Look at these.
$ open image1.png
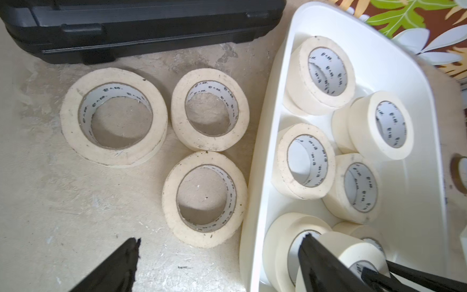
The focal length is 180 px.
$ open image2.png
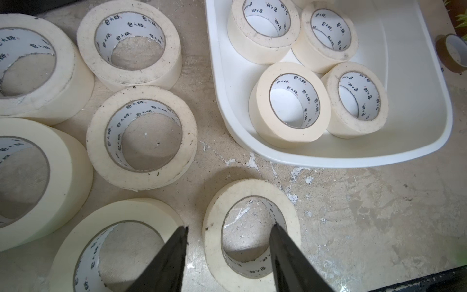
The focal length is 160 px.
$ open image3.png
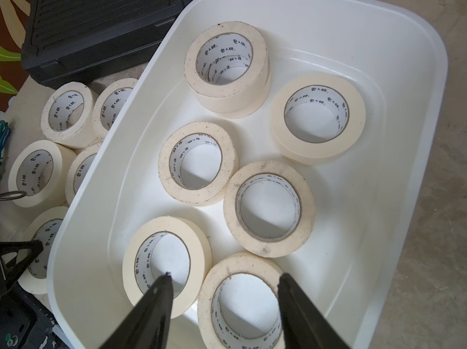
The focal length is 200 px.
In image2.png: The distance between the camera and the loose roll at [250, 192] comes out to 19.3cm.
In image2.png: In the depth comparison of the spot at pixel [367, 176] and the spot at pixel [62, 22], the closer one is the spot at pixel [62, 22].
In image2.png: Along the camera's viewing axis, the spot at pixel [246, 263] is 20.6cm out.
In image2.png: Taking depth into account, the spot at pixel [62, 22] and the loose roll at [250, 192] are 33.3cm apart.
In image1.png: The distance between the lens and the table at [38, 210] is 19.4cm.
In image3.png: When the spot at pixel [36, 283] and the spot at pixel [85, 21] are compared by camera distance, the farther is the spot at pixel [85, 21].
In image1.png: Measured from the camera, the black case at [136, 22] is 20.6cm away.
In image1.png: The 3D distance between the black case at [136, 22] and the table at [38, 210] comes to 23.5cm.
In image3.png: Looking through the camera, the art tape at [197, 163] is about 31.6cm away.
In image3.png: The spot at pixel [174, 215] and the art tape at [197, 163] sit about 8.5cm from each other.
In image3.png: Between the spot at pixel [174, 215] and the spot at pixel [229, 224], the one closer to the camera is the spot at pixel [229, 224].
